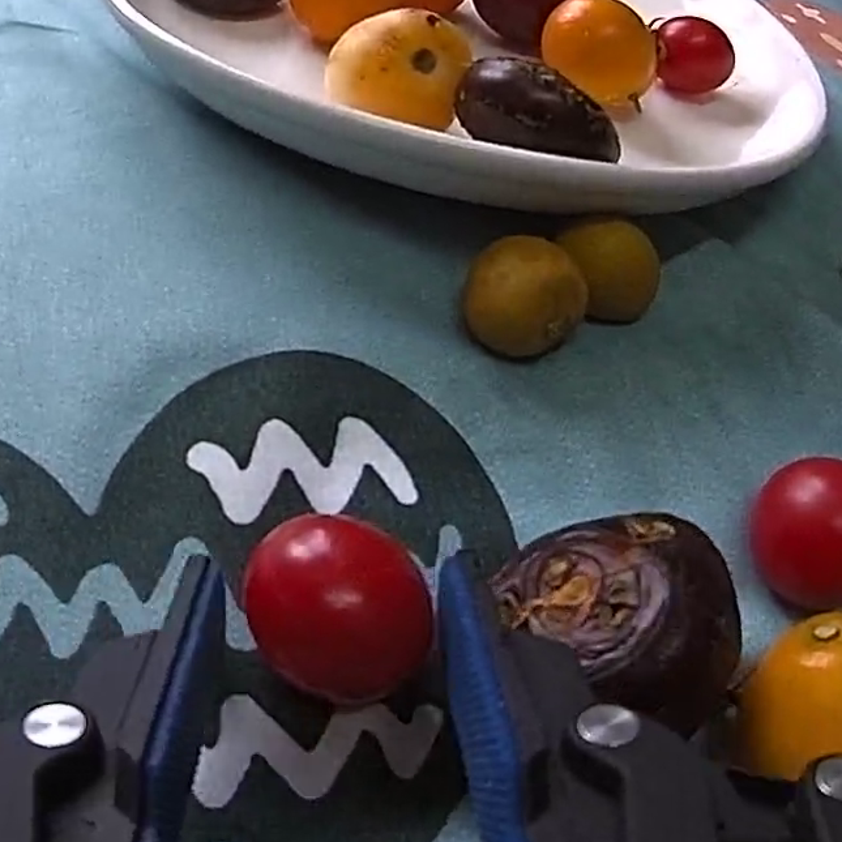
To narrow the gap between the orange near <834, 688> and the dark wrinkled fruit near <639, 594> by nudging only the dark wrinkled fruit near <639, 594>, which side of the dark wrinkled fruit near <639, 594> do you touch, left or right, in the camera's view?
left
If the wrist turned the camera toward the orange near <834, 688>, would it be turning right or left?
right
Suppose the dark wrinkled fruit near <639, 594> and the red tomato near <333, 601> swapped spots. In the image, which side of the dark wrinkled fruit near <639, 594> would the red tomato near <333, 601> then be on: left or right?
right
